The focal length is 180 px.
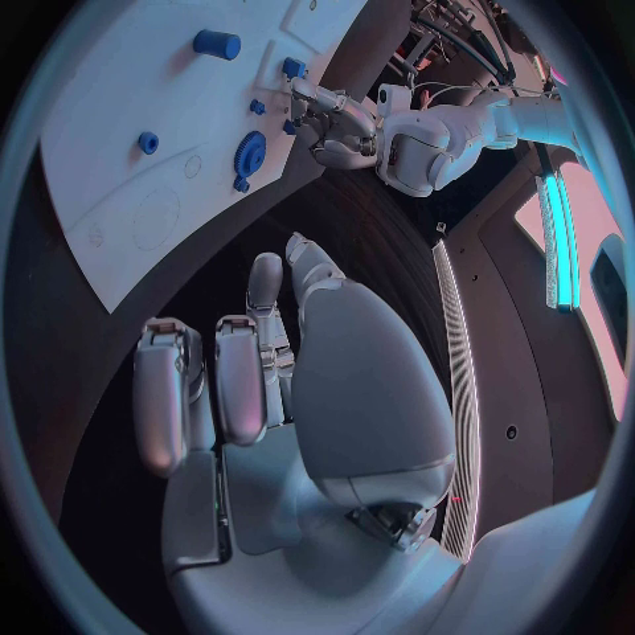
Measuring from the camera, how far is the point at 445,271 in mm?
1924

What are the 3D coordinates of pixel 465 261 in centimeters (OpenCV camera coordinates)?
(187.2, -55.2, 167.8)

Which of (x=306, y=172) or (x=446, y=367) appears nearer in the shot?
(x=306, y=172)

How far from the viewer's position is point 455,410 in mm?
986

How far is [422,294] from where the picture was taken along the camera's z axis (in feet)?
4.961

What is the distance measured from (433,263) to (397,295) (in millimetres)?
1455

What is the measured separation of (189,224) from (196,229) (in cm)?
2.1

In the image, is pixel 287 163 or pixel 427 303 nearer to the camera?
pixel 287 163

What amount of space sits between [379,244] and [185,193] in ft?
4.944

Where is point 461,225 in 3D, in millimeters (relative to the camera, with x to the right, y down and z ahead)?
(2331, -1155, 2086)

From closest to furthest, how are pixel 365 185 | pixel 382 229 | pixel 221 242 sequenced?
pixel 221 242, pixel 382 229, pixel 365 185

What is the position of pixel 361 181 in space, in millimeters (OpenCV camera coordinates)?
(612, -1350, 1931)

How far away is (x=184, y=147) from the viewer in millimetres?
109

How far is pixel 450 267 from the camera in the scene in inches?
73.77

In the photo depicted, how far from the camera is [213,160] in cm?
16.2

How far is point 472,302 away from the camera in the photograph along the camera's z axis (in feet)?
4.341

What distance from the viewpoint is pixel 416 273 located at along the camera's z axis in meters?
1.618

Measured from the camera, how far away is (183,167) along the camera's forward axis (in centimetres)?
12.9

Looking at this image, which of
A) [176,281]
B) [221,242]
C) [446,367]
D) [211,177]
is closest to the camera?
[211,177]

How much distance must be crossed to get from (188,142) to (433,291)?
216.0cm

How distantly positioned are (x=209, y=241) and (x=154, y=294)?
0.121 m

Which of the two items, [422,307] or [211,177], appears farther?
[422,307]

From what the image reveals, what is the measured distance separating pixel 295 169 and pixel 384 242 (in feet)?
4.253
